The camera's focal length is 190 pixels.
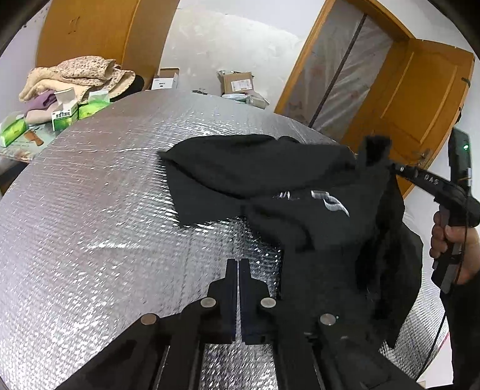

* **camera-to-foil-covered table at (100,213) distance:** 139 mm
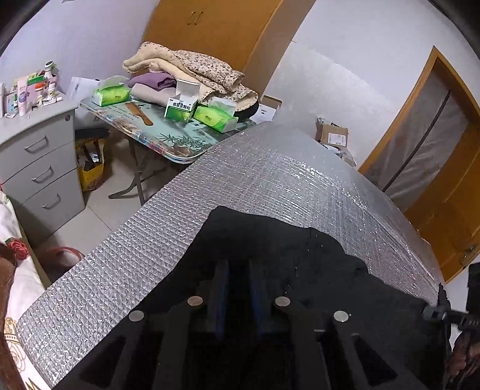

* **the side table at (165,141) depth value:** 460 mm
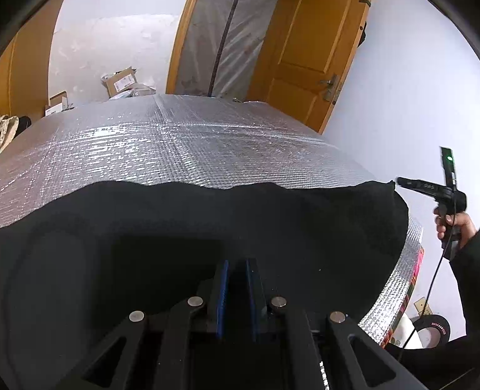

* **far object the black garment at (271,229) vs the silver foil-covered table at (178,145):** The silver foil-covered table
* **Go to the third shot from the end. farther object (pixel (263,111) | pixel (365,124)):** Pixel (365,124)
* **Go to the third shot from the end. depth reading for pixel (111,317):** 85 mm
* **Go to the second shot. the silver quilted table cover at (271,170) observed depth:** 269 mm
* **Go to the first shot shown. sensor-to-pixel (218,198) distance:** 195 mm
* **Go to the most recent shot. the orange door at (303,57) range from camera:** 1036 mm
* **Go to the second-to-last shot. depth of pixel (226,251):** 138 mm
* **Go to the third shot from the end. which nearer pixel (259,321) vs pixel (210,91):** Pixel (259,321)
